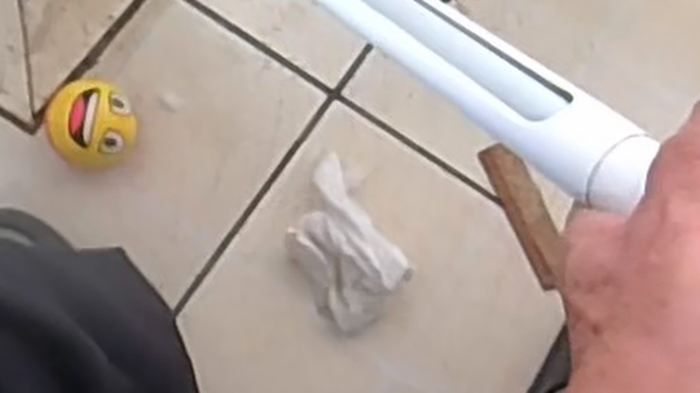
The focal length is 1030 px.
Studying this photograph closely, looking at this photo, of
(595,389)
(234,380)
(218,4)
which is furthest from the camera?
(218,4)

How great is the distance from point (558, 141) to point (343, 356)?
41.7cm

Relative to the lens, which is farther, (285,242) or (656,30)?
(656,30)

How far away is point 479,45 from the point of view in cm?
42.2

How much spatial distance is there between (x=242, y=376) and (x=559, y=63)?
1.151ft

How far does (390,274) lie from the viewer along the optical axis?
0.739 m

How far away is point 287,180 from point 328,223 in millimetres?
57

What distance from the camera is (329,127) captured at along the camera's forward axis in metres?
0.801

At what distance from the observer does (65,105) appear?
0.727 m

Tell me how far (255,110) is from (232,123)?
2.1 centimetres

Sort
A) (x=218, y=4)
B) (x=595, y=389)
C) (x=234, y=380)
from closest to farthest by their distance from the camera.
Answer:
1. (x=595, y=389)
2. (x=234, y=380)
3. (x=218, y=4)

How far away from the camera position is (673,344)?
0.952ft

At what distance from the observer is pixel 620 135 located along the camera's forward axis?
364mm

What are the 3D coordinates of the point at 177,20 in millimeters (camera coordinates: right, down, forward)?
(-138, -142, 818)

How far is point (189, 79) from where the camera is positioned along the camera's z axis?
806 mm

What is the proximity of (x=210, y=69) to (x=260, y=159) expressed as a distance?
85 mm

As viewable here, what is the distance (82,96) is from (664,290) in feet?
1.700

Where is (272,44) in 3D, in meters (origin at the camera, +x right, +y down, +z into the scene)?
(-0.062, -0.121, 0.817)

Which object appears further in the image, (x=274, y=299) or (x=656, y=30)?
(x=656, y=30)

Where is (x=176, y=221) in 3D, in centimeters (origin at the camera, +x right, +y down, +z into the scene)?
(-13.0, 1.9, 77.2)

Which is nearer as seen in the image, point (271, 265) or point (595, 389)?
point (595, 389)

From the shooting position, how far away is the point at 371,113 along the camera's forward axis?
0.802 metres

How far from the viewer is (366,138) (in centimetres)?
79.9
